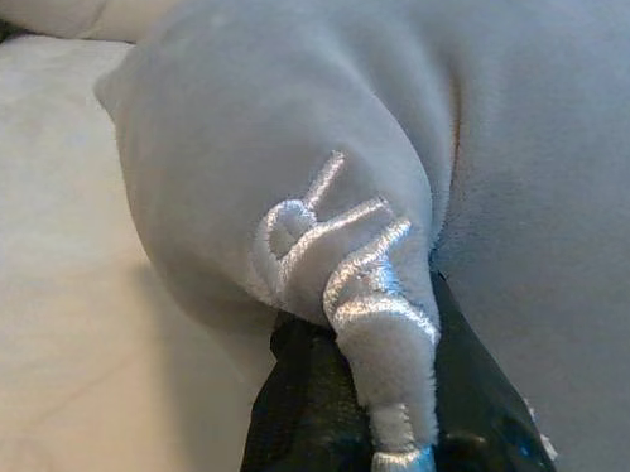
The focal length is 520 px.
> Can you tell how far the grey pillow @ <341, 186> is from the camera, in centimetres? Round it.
8 centimetres
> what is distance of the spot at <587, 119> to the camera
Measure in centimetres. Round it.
11 centimetres
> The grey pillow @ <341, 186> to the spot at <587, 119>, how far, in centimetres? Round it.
7 centimetres
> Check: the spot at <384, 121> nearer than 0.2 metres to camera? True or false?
True
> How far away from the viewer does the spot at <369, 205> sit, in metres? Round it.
0.07 metres
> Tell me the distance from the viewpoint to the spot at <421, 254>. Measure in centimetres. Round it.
7 centimetres
